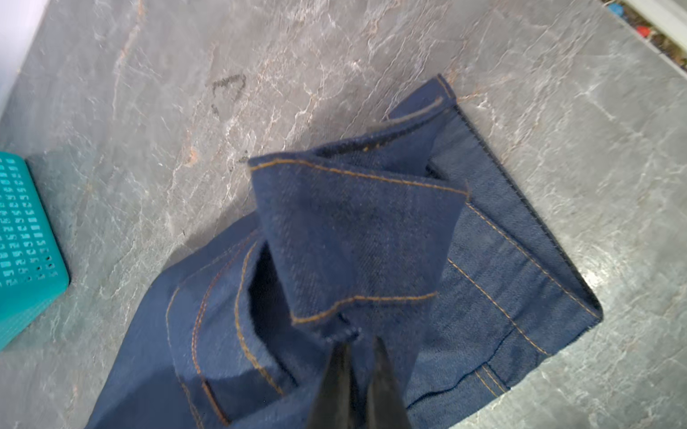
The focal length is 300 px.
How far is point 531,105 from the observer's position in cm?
18.8

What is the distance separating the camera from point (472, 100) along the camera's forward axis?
201 mm

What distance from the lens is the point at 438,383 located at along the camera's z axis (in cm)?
22.3

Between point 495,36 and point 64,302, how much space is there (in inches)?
22.35

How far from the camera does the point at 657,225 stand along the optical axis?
174 mm

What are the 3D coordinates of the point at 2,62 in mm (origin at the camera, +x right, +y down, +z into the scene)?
(-470, -198, 414)

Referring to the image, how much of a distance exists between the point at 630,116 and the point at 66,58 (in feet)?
1.842

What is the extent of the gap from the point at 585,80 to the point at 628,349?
15.9cm

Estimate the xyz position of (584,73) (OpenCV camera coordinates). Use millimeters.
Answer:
(150, -82, 175)

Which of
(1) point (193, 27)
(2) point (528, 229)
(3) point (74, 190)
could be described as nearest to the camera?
(2) point (528, 229)

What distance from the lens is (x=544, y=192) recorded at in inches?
7.59

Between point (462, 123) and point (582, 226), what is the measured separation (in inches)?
3.83

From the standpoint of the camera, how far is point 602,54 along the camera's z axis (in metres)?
0.170

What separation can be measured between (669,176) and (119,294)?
511 mm

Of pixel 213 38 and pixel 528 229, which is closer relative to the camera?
pixel 528 229

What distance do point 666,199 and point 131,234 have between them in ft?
1.535

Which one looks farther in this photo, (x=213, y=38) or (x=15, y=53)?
(x=15, y=53)

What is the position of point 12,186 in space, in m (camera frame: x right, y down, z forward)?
(-0.420, -0.036, 0.394)

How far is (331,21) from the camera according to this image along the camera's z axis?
0.759 feet

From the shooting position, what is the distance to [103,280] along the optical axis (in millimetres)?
383

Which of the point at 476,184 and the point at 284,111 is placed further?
the point at 284,111

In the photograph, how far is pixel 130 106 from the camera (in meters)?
0.330

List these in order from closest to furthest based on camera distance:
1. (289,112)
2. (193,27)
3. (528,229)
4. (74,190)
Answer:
1. (528,229)
2. (289,112)
3. (193,27)
4. (74,190)
